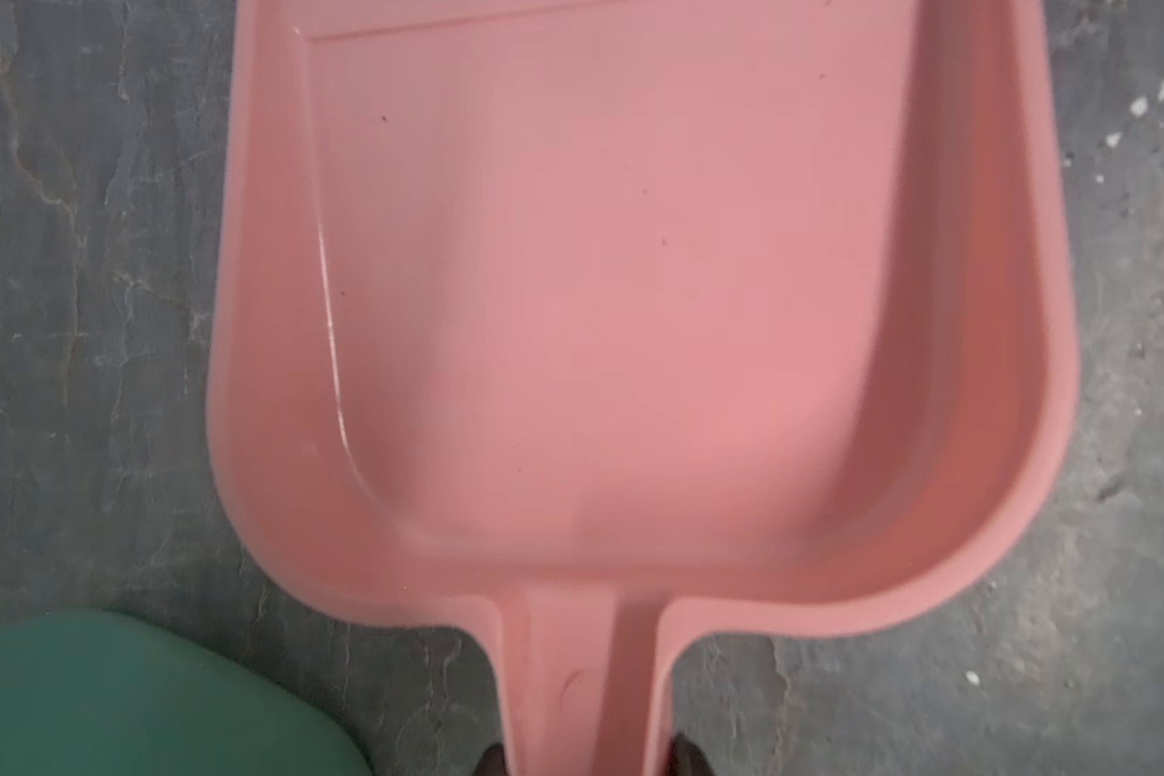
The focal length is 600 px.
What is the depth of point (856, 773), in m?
0.184
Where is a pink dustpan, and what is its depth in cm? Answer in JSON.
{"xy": [643, 368], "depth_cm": 11.9}
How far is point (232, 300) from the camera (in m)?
0.112
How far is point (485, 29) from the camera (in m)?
0.123
